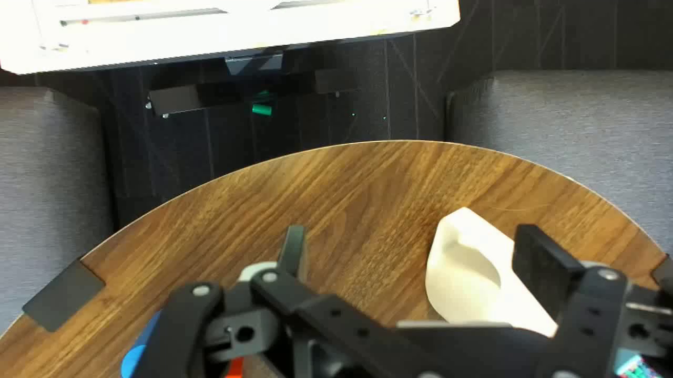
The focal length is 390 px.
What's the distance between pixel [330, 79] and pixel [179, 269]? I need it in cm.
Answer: 106.1 centimetres
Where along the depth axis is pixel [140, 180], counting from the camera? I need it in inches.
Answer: 51.2 inches
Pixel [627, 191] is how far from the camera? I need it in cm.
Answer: 118.7 centimetres
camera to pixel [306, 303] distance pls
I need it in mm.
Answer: 97 millimetres
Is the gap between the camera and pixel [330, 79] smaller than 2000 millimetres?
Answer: yes
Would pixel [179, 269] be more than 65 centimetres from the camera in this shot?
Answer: no
